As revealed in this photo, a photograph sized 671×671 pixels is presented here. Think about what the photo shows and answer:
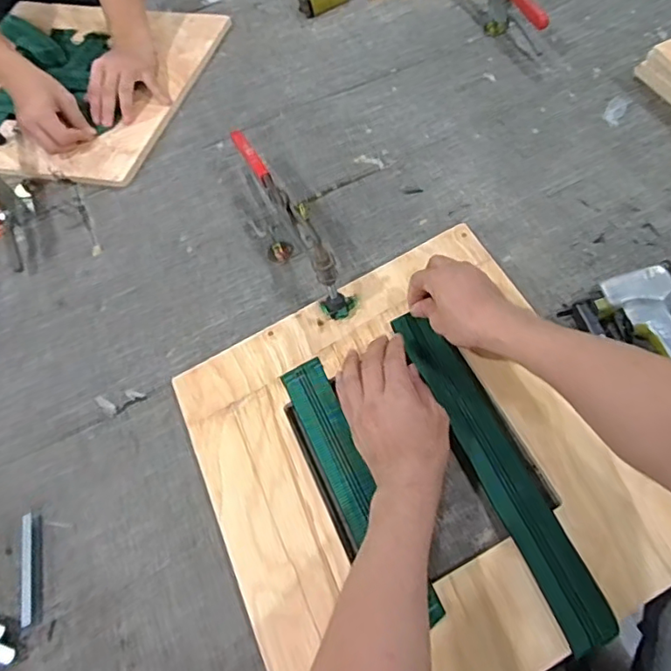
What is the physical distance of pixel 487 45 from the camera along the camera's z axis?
88.0 cm

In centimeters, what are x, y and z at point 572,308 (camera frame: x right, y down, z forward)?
(26.9, -3.1, 61.0)

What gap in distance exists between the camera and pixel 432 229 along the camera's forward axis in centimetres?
72.9

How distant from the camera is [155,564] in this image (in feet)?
2.022

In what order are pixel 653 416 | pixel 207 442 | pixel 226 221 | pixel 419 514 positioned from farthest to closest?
1. pixel 226 221
2. pixel 207 442
3. pixel 419 514
4. pixel 653 416

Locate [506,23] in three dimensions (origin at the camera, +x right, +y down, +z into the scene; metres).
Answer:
(0.290, -0.534, 0.868)

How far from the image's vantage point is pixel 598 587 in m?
0.514

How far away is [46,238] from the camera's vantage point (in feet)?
2.735

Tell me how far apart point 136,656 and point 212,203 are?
1.753ft

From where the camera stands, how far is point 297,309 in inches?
27.45

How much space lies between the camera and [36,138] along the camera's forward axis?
0.860 meters

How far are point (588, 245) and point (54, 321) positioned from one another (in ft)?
2.249

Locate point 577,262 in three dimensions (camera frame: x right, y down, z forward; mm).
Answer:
(305, -92, 669)

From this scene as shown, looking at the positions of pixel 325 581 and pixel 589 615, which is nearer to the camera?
pixel 589 615

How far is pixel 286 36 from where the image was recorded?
0.967 meters

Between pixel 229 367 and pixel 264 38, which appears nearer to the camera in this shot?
pixel 229 367

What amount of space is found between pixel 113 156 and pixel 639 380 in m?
0.789

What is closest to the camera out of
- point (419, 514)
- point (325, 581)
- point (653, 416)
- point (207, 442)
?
point (653, 416)

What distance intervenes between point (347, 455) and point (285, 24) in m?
0.791

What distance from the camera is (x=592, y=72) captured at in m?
0.804

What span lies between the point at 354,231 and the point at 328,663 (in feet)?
1.639

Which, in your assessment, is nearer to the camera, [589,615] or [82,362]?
[589,615]

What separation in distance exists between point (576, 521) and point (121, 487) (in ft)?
1.529
